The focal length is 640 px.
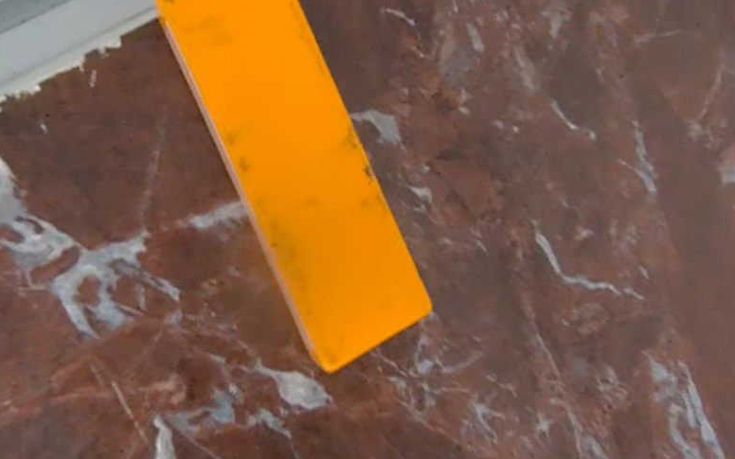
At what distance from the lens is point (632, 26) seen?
18.0 cm

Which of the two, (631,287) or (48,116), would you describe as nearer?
(48,116)

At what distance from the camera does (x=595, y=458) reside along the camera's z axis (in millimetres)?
176

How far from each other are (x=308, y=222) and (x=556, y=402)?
0.081 metres

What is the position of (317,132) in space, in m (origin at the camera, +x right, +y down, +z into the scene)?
(-0.012, -0.021, 0.142)

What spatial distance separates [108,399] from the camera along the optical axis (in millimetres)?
141

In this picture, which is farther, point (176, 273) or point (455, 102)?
point (455, 102)

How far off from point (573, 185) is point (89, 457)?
0.134m

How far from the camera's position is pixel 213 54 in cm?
13.5

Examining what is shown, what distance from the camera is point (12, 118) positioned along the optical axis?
13.4cm

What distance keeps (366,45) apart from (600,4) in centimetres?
6.8

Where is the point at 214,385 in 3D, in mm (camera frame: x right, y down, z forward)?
(-36, 34, 147)

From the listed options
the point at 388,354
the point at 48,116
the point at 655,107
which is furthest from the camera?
the point at 655,107

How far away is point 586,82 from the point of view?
0.576 feet

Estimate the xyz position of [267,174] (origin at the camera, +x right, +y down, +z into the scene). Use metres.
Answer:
(-0.022, -0.012, 0.138)

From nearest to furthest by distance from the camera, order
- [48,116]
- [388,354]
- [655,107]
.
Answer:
[48,116]
[388,354]
[655,107]

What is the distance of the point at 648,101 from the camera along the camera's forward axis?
0.595ft

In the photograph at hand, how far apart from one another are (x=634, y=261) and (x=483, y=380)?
52 millimetres

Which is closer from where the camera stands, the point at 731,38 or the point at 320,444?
the point at 320,444

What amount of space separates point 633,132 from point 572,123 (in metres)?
0.018

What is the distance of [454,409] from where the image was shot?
165 mm

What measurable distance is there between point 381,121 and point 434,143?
15 millimetres

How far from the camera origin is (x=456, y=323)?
0.165 meters
